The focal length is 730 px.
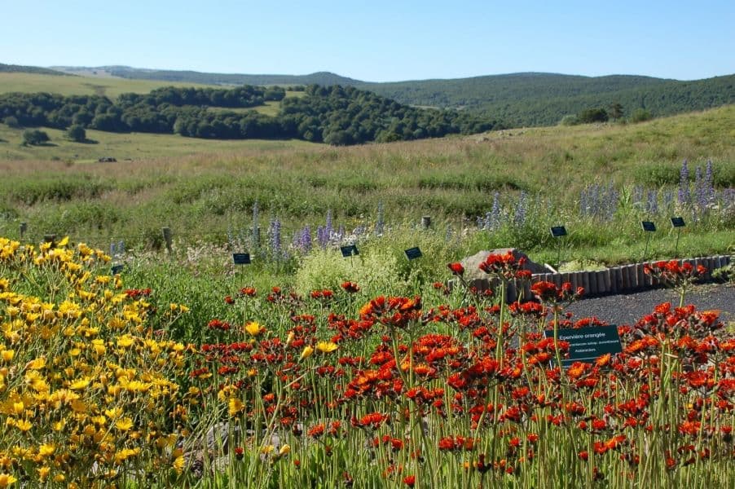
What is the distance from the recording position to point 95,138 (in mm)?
76062

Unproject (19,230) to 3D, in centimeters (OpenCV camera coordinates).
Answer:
(-614, -25, 1280)

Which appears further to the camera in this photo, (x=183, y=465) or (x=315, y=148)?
(x=315, y=148)

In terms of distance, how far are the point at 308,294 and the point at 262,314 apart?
4.41 feet

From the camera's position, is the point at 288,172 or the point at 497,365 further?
the point at 288,172

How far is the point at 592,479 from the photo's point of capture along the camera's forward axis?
2.59 m

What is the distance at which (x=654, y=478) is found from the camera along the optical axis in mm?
2465

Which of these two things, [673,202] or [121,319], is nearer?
[121,319]

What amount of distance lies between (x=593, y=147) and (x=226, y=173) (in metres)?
14.0

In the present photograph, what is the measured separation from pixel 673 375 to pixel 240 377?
7.56ft

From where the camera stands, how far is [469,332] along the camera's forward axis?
13.1ft

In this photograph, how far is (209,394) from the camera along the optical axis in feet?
12.8

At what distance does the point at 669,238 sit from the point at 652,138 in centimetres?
1999

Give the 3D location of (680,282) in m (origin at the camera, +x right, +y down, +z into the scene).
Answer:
(1.16, 0.14, 2.69)

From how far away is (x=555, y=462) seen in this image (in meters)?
2.83

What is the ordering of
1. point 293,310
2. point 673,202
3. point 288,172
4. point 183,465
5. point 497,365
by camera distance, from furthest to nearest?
1. point 288,172
2. point 673,202
3. point 293,310
4. point 183,465
5. point 497,365

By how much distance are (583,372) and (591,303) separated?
234 inches

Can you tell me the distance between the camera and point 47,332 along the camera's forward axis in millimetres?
2623

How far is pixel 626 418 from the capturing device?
8.73ft

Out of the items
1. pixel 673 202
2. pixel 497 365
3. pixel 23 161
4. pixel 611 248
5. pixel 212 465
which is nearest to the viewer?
pixel 497 365

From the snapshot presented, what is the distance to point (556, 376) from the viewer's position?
2.73 meters

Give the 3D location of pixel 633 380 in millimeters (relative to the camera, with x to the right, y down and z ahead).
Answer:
(1160, 592, 3170)

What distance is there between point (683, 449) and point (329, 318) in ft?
5.51
